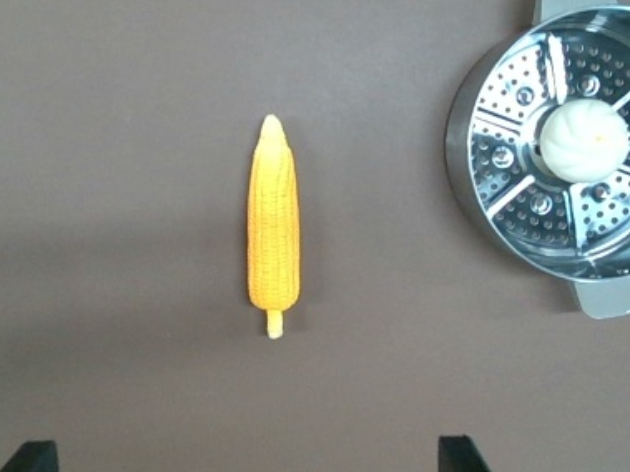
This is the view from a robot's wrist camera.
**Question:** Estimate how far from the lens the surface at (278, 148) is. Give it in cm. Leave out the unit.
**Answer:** 59.1

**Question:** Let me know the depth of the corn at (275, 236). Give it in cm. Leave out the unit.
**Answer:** 59.1

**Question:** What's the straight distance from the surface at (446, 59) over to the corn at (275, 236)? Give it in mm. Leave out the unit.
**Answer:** 235

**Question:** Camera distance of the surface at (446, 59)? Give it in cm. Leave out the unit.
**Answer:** 61.1

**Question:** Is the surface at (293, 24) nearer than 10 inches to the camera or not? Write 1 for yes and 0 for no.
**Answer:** 0

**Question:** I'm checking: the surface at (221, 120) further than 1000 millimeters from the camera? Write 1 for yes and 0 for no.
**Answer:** 0

